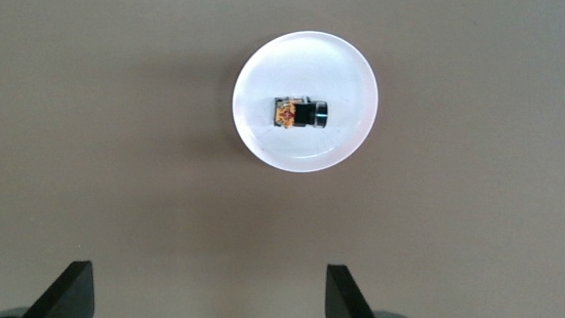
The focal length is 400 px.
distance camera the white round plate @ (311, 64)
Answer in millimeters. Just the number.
504

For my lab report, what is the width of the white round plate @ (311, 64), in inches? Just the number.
7.3

